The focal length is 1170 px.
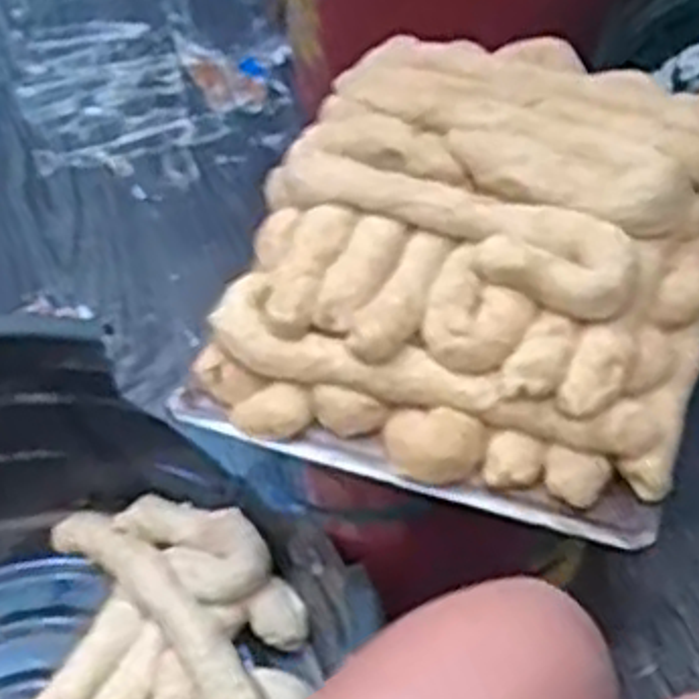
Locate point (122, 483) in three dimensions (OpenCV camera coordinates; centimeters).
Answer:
(-20.7, 12.3, 108.2)

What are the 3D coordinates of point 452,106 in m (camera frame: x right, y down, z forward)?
(0.075, -0.176, 0.857)

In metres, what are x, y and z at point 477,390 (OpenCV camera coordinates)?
(0.080, 0.025, 0.732)

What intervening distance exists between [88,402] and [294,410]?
0.336m

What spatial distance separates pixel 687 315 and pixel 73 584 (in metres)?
0.606

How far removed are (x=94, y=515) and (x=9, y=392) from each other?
0.146 meters

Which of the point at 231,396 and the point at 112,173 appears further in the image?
the point at 112,173

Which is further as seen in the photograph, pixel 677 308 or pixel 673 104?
pixel 673 104

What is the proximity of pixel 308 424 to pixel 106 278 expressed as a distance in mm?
592

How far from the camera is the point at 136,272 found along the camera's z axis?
50.84 inches

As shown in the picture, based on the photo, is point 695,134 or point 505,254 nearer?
point 505,254

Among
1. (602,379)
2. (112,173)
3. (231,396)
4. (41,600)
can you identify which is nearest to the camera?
(602,379)

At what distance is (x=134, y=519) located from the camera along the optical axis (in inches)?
41.96

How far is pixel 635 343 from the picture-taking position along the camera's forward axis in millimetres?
754

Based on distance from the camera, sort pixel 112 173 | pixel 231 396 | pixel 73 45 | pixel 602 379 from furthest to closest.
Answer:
pixel 73 45
pixel 112 173
pixel 231 396
pixel 602 379

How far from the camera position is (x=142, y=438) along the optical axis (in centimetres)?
107.4

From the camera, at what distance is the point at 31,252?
1401mm

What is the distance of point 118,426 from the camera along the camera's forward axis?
3.503 feet

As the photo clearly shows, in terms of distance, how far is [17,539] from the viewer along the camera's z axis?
1108mm

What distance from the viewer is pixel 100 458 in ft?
3.565

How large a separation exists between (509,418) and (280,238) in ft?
0.695

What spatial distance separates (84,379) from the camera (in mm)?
1020

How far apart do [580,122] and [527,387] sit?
234 mm
